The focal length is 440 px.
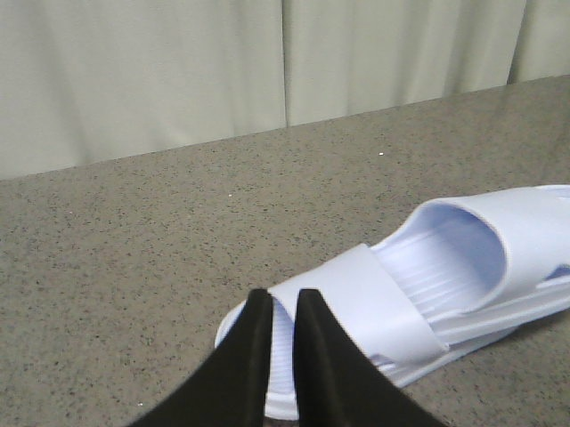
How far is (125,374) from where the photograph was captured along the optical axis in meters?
0.297

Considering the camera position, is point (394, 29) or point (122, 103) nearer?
point (122, 103)

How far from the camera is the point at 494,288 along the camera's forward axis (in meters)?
0.261

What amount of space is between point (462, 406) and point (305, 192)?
0.818 ft

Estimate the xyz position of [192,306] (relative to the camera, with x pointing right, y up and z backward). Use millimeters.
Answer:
(-72, -86, -344)

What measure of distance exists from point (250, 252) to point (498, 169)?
1.029 feet

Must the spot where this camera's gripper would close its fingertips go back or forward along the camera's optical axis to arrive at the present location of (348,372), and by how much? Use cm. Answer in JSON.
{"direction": "back", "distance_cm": 4.0}

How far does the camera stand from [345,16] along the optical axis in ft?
1.715

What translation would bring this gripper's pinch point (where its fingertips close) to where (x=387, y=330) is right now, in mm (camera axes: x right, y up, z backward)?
(62, -48, -149)

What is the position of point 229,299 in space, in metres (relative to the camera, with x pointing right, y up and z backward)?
(-0.045, -0.082, -0.350)

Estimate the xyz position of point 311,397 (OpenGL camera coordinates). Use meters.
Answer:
(0.005, -0.038, -0.083)

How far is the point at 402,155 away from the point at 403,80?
0.480ft

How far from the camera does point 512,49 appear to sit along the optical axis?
26.40 inches

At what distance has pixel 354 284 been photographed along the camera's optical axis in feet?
0.958

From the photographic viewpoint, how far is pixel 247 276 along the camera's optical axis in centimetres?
37.0

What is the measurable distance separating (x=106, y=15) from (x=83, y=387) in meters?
0.335

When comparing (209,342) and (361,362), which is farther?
(209,342)

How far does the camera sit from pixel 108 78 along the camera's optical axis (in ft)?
1.529

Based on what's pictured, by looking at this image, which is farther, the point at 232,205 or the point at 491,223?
the point at 232,205

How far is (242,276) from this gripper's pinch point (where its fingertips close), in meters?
0.259

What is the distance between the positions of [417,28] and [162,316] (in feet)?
1.560

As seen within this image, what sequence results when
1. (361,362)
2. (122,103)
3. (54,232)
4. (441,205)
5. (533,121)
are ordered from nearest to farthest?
(361,362) < (441,205) < (54,232) < (122,103) < (533,121)

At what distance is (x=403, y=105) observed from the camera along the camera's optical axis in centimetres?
64.8

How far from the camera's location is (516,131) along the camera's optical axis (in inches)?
23.15

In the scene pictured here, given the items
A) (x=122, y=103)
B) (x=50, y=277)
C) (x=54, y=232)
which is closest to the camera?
(x=50, y=277)

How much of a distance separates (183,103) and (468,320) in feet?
1.249

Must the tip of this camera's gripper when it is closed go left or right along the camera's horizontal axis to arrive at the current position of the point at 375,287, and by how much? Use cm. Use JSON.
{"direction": "right", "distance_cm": 5.9}
